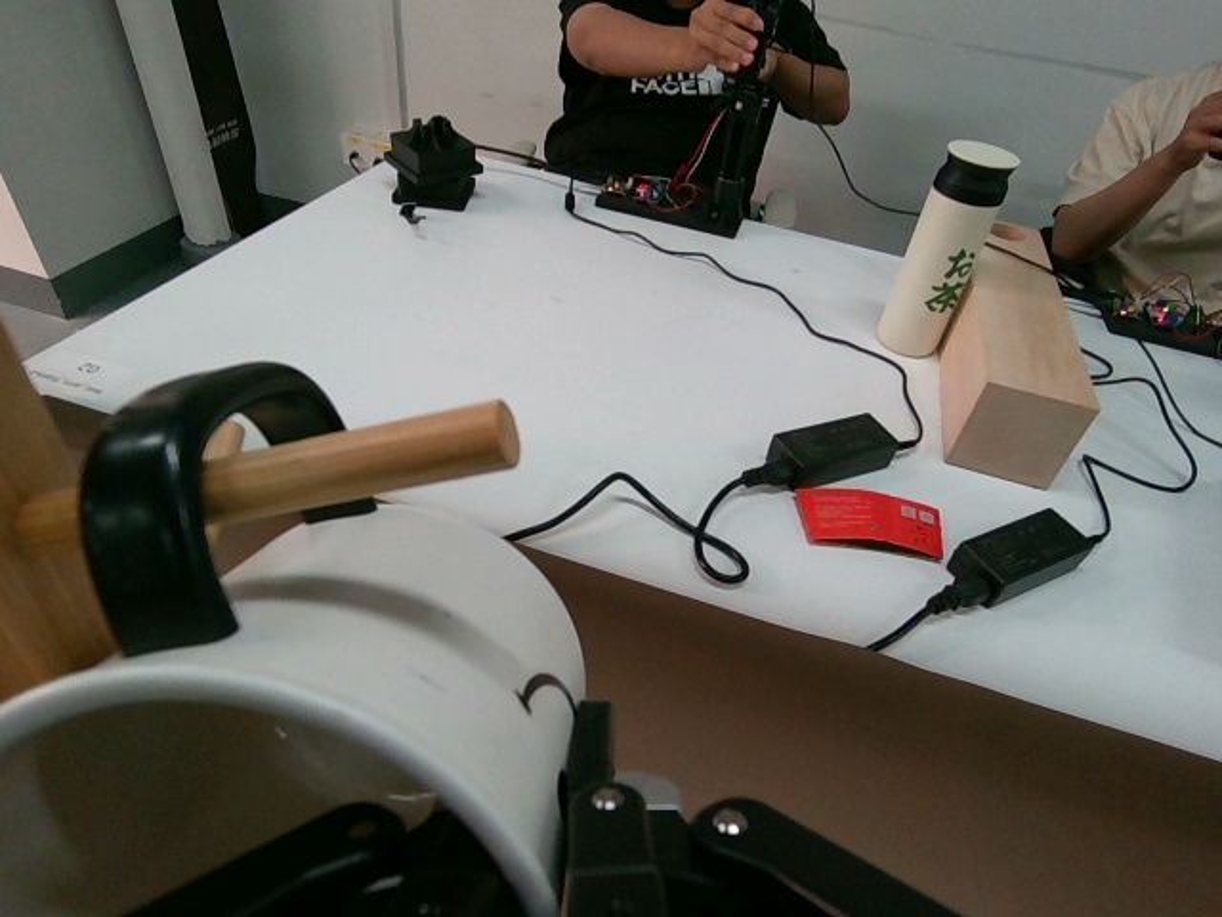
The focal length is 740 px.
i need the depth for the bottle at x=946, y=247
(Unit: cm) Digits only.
73.3
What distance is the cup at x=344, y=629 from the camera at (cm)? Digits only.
10.8
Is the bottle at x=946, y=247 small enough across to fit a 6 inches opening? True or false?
True
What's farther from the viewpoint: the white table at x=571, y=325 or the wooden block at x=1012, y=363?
white table
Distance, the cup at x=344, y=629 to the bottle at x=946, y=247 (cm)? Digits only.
76.5
